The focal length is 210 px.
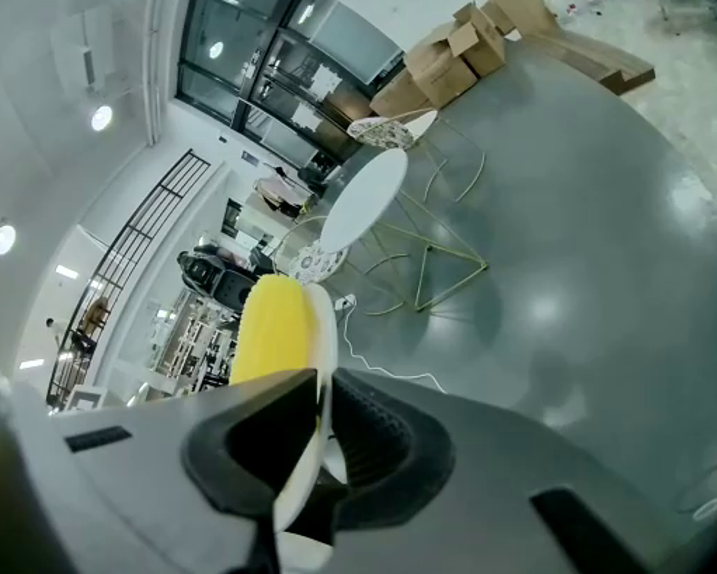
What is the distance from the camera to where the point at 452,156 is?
5.000 feet

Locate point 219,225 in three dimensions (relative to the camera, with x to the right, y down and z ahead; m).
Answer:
(-4.264, -1.883, 5.524)

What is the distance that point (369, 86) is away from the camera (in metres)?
2.785

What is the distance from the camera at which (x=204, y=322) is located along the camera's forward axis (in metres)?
4.045

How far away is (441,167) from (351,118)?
3004 mm

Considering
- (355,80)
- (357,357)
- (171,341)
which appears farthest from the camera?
(171,341)

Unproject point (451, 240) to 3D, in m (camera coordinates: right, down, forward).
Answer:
(0.555, -0.267, 1.213)

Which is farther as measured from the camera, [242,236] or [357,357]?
[242,236]

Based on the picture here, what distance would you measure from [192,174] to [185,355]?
4.478 meters

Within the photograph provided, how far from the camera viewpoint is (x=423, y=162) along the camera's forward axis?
6.037 feet

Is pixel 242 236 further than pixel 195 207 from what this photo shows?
Yes

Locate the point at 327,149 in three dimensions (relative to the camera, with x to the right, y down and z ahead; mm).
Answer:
(-622, -3051, 4115)

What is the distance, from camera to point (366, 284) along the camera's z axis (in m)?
1.683

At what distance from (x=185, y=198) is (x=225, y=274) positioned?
454.2 centimetres

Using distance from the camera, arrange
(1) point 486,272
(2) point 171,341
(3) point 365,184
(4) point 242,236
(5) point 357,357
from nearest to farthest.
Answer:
(3) point 365,184, (1) point 486,272, (5) point 357,357, (2) point 171,341, (4) point 242,236

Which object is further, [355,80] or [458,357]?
[355,80]

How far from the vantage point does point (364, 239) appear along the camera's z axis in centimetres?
204.6

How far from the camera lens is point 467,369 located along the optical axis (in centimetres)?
84.2

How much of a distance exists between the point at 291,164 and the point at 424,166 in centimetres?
407.2

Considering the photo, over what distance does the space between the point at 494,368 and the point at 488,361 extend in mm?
37

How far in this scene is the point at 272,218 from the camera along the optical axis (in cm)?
535.2

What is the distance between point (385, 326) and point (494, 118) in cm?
181.6

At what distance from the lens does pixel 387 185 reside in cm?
64.2
